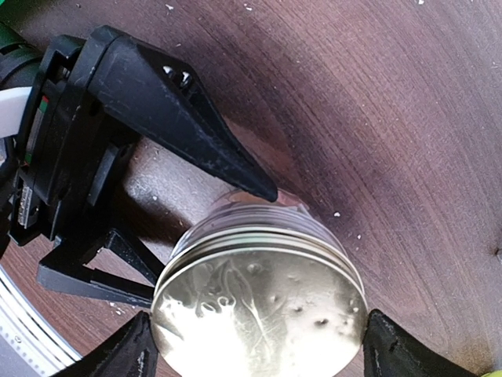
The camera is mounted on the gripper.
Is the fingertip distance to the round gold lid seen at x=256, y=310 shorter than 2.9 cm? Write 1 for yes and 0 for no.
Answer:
1
